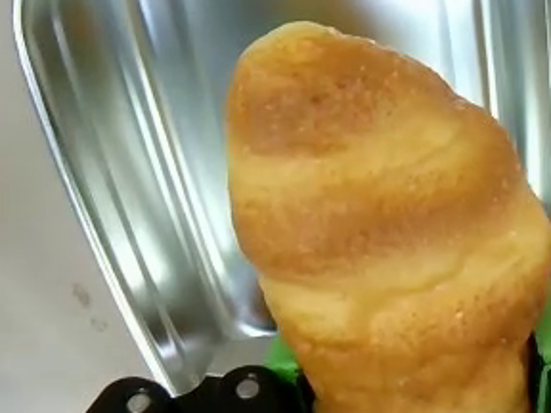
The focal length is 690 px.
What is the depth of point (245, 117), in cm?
10.6
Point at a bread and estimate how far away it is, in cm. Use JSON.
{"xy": [395, 228], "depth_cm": 10.4}
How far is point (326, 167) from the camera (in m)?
0.102
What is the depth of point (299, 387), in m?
0.113
